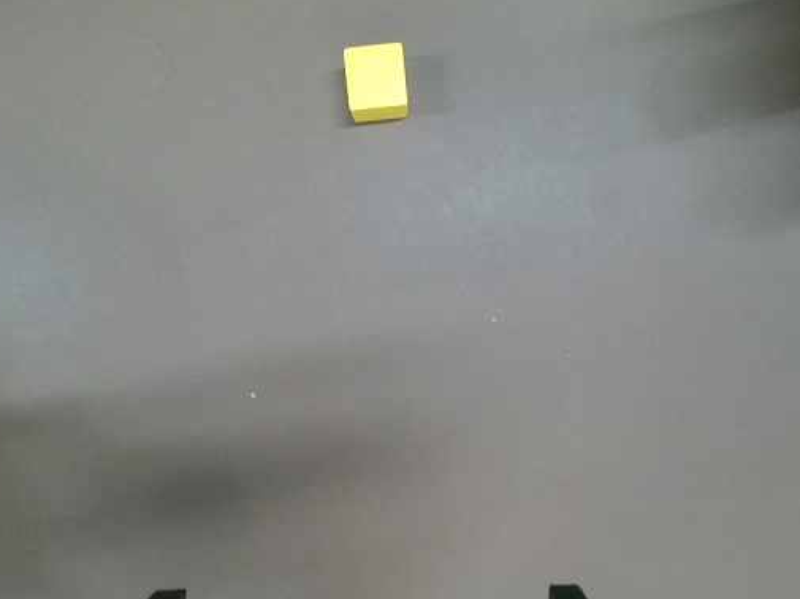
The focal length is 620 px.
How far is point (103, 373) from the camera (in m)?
0.599
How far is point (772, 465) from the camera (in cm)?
61.5
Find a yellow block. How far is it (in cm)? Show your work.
Pixel: (376, 67)
Edge pixels: (348, 85), (405, 79)
Span in the image = √((405 − 348)² + (85 − 79)²) = 57 px
Actual span ≈ 4.7 cm
Depth = focal length × actual span ÷ span in the image = 620 × 4.7 ÷ 57 = 51.1 cm
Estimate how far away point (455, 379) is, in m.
0.599
